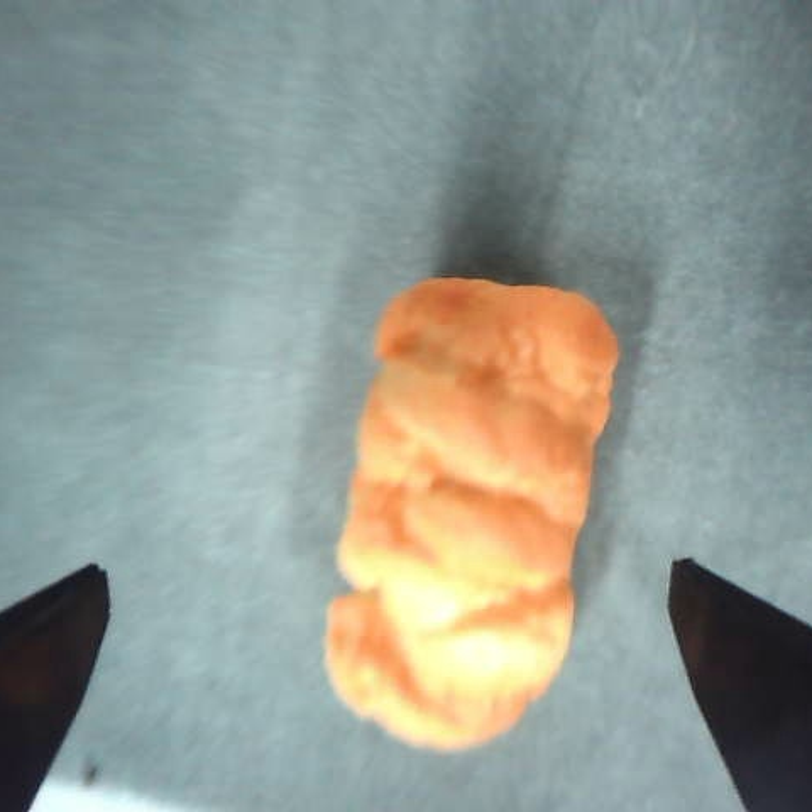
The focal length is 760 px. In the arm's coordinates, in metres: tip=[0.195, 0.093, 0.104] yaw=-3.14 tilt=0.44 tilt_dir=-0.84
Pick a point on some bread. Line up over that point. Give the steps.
Bread: pixel (466, 510)
Where the gripper would land: (449, 534)
Offset right in the image ≈ 0.003 m
Offset up in the image ≈ 0.005 m
Image right, in the arm's axes = (cos(yaw), sin(yaw)) = (cos(-3.14), sin(-3.14)) = (-1.000, -0.002)
Image up, in the arm's axes = (-sin(yaw), cos(yaw)) = (0.002, -1.000)
Move = offset right × image right + offset up × image up = 0.003 × (-1.000, -0.002) + 0.005 × (0.002, -1.000) = (-0.003, -0.005) m
New position = tip + move = (0.195, 0.093) + (-0.003, -0.005) = (0.192, 0.088) m
Distance to move = √((-0.003)² + (-0.005)²) = 0.006 m
Lined up to begin with (within 0.02 m)? 0.006 < 0.02, so yes
